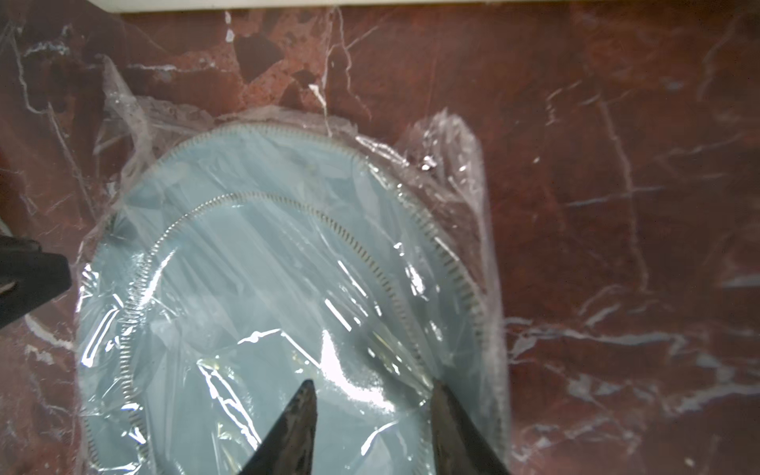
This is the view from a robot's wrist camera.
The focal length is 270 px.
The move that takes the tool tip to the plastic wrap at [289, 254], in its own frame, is 3.8 cm left, 2.8 cm up and 4.2 cm forward.
